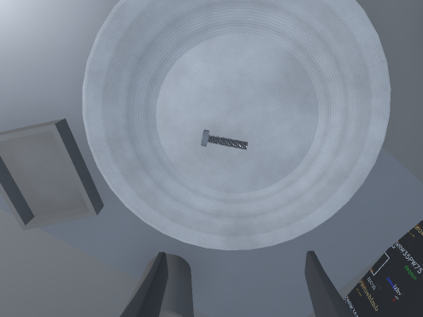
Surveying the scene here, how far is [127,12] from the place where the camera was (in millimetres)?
219

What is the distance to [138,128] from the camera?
10.49 inches

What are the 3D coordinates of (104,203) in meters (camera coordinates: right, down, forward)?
(-0.108, 0.046, 0.307)

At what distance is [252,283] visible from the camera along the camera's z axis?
34.5 cm

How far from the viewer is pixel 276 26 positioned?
0.760ft

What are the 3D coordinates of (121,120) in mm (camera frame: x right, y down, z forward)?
(-78, -32, 259)

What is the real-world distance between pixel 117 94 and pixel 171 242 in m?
0.168

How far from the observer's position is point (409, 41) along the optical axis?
0.785 ft

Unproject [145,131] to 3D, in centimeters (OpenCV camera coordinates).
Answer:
(-5.9, -2.5, 26.9)

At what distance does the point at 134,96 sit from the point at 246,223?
0.530 ft

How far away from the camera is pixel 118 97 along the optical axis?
25.0 cm

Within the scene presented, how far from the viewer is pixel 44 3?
0.784 feet

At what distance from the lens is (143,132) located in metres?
0.269

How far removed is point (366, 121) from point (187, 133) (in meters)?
0.161

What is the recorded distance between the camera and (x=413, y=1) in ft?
0.748
